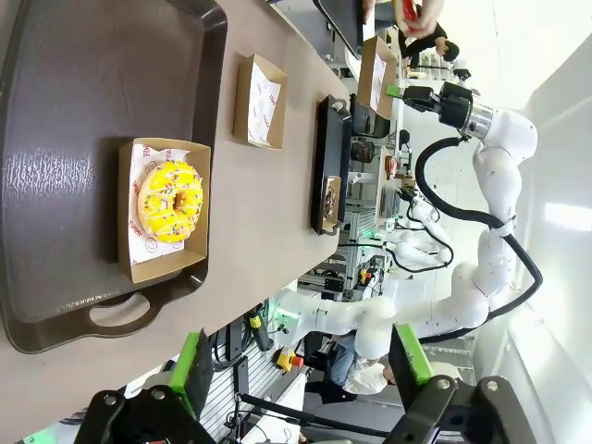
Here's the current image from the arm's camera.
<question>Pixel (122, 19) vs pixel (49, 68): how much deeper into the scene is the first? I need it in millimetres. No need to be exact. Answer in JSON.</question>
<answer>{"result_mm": 59}</answer>
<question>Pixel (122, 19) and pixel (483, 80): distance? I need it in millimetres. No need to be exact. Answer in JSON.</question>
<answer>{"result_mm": 4485}</answer>
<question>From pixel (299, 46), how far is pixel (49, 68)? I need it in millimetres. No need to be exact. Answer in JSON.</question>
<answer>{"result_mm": 611}</answer>
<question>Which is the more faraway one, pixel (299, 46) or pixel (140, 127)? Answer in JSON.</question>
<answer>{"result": "pixel (299, 46)"}</answer>
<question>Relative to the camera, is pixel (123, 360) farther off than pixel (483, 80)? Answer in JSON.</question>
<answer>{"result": false}</answer>
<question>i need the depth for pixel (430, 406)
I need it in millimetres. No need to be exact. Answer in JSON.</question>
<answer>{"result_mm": 82}</answer>
